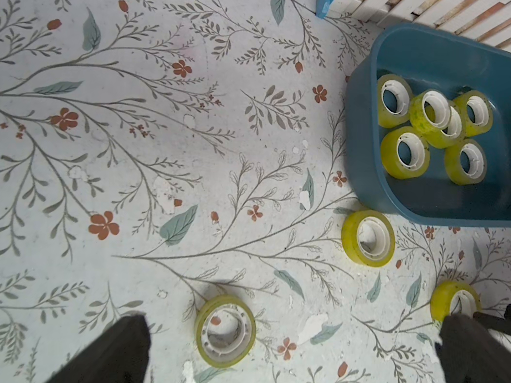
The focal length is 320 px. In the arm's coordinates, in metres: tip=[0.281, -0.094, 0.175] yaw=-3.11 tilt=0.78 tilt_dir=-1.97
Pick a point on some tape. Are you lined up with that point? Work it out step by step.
Tape: at (224, 327)
Spot straight below the gripper: (218, 268)
Error right in the image ≈ 0.007 m
Error up in the image ≈ -0.041 m
Image right, in the arm's axes = (cos(yaw), sin(yaw)) = (cos(-3.11), sin(-3.11)) = (-1.000, -0.032)
Image up, in the arm's axes = (-sin(yaw), cos(yaw)) = (0.032, -1.000)
Move = error right · image right + error up · image up = 0.007 · (-1.000, -0.032) + (-0.041) · (0.032, -1.000) = (-0.008, 0.041) m
Target = tip + move = (0.281, -0.094) + (-0.008, 0.041) = (0.273, -0.053) m
Distance to move = √((-0.008)² + 0.041²) = 0.042 m
Lined up (within 0.02 m)? 0.042 ≥ 0.02, so no
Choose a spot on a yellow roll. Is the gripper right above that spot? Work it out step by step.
Yellow roll: at (369, 241)
Spot straight below the gripper: (218, 268)
Error right in the image ≈ 0.137 m
Error up in the image ≈ 0.017 m
Image right, in the arm's axes = (cos(yaw), sin(yaw)) = (cos(-3.11), sin(-3.11)) = (-1.000, -0.032)
Image up, in the arm's axes = (-sin(yaw), cos(yaw)) = (0.032, -1.000)
Move = error right · image right + error up · image up = 0.137 · (-1.000, -0.032) + 0.017 · (0.032, -1.000) = (-0.136, -0.021) m
Target = tip + move = (0.281, -0.094) + (-0.136, -0.021) = (0.145, -0.115) m
Distance to move = √((-0.136)² + (-0.021)²) = 0.138 m
Lined up (within 0.02 m)? 0.138 ≥ 0.02, so no
